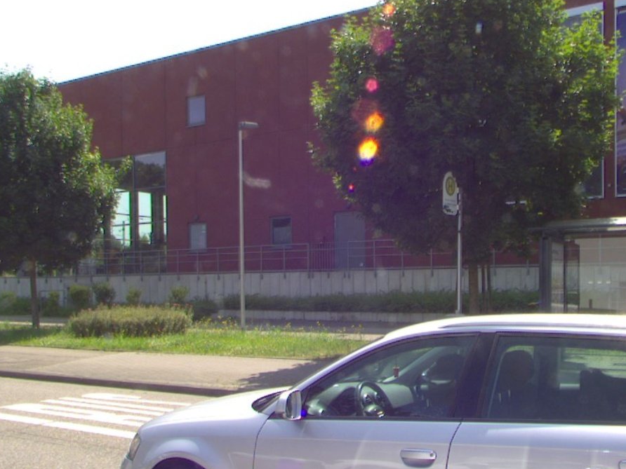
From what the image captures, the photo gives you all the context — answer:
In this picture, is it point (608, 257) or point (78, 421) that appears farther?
point (608, 257)

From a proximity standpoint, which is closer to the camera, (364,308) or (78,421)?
(78,421)

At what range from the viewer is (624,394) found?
329 centimetres

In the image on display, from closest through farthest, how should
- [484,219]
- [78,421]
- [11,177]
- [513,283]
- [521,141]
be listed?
[78,421] → [521,141] → [484,219] → [11,177] → [513,283]

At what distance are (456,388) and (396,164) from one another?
9152 mm

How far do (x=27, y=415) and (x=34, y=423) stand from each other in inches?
33.2

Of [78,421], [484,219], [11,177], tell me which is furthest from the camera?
[11,177]

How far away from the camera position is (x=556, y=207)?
12.6 metres

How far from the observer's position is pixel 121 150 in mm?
36253

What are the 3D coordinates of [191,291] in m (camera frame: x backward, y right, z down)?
(-30.87, -5.44, 2.51)

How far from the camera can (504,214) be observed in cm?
1333

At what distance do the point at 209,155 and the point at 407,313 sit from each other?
13.8m

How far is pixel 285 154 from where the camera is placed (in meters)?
30.7

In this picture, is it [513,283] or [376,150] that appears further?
[513,283]

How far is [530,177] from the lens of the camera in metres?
12.1

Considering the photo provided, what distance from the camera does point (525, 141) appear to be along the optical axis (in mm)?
12053

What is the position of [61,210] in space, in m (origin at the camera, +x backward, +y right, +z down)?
(-21.65, -7.83, -0.68)

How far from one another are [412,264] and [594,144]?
15.1 meters

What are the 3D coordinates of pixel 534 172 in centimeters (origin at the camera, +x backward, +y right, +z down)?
(-1183, 378, -100)

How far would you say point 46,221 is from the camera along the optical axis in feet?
70.2

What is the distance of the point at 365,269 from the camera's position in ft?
86.3

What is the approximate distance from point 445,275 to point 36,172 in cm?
1395

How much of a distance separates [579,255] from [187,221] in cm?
1816
